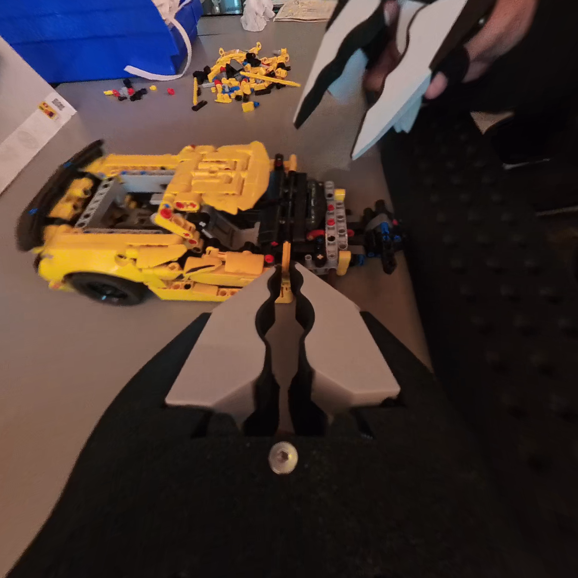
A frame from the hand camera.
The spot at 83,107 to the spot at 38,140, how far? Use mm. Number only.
103
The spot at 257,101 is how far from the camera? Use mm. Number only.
343
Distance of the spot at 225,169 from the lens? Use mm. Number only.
156
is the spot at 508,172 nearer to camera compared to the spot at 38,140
yes
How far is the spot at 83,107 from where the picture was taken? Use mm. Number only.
367
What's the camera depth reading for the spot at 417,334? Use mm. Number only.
169
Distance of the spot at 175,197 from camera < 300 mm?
yes
